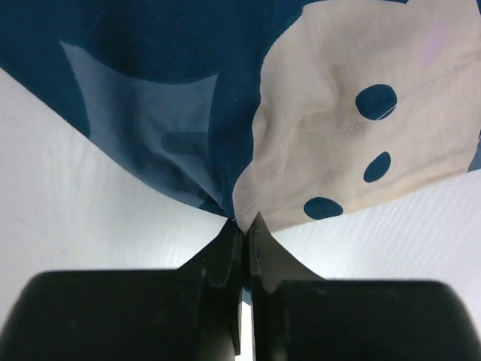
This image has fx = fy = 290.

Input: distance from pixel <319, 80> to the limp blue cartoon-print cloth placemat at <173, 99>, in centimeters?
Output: roughly 5.8 centimetres
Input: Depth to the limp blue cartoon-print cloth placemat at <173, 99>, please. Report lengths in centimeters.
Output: roughly 11.8 centimetres
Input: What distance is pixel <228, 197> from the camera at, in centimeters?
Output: roughly 13.4 centimetres
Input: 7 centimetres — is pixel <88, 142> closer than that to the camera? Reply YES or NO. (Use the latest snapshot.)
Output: NO
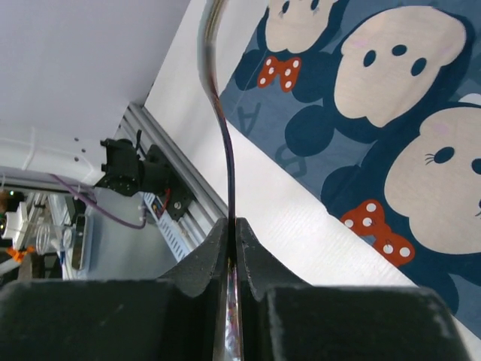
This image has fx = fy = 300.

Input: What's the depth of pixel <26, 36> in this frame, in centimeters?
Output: roughly 60.0 centimetres
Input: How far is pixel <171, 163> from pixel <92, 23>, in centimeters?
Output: roughly 36.6 centimetres
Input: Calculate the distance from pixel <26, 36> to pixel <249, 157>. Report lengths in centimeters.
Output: roughly 54.2 centimetres
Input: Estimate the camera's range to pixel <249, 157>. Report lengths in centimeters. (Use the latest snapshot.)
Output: roughly 46.5 centimetres
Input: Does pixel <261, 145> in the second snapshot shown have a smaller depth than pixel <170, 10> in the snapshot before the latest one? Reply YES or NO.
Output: NO
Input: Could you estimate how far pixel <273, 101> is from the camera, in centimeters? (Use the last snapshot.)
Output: roughly 44.4 centimetres
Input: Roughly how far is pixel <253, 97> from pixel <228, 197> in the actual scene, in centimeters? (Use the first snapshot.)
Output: roughly 4.5 centimetres
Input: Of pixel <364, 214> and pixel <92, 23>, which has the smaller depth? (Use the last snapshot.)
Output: pixel <364, 214>
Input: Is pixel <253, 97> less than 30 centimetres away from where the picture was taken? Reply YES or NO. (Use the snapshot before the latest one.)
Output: YES
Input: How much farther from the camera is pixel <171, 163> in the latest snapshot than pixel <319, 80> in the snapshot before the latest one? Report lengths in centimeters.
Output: 48.7 centimetres
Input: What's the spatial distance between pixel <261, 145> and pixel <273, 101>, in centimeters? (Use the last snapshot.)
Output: roughly 6.8 centimetres
